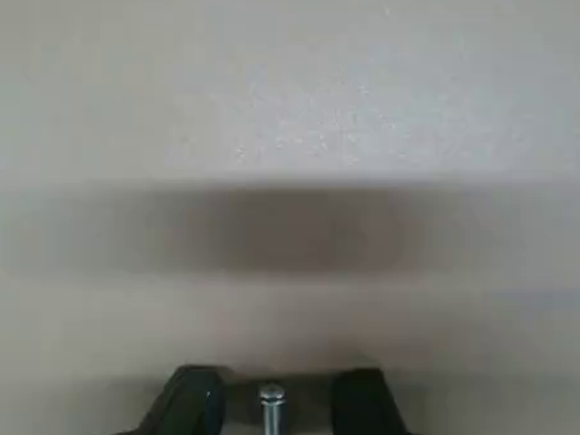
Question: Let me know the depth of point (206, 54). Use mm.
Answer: 155

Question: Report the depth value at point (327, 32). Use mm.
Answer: 152

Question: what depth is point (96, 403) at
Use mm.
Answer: 168

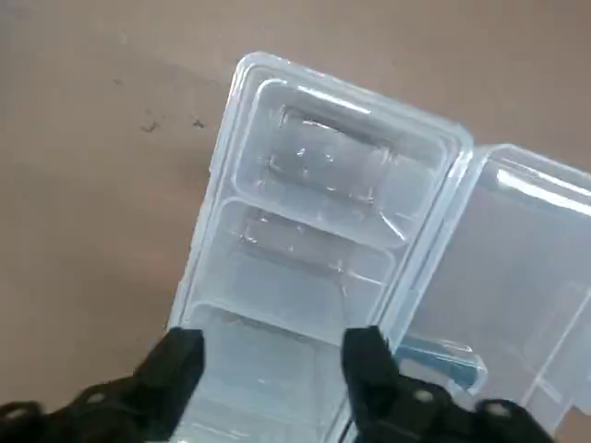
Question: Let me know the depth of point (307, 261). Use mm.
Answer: 270

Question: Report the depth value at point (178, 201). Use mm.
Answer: 267

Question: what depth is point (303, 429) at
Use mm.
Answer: 209

